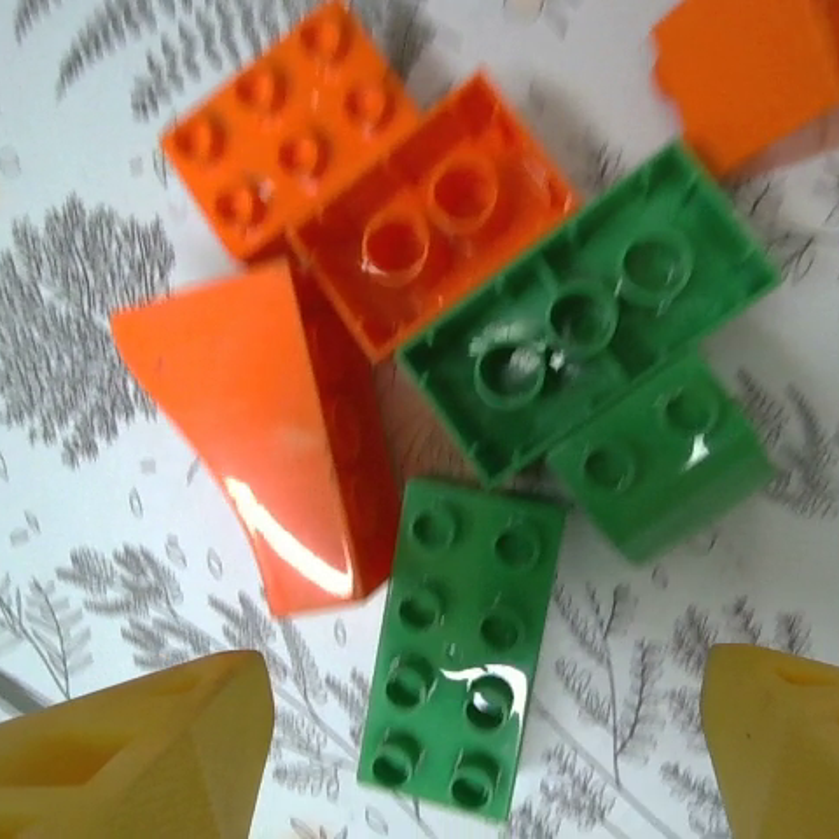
Looking down the gripper's axis, how far ahead of the tips is the orange sloped lego at pixel (247,359)? Answer in a sentence.
=> The orange sloped lego at pixel (247,359) is 4.8cm ahead.
Along the approach axis, how far is the green plastic brick at pixel (476,551) ahead of the jaws? Tell me briefly.
=> 3.7cm ahead.
How big is the sideways gap from the hand to the orange sloped lego at pixel (247,359), and which way? Tell me briefly.
=> 4.3cm left, more or less.
Am I supposed to move up or down in my camera frame to point at the orange sloped lego at pixel (247,359)? Tell me briefly.
=> In the picture, up.
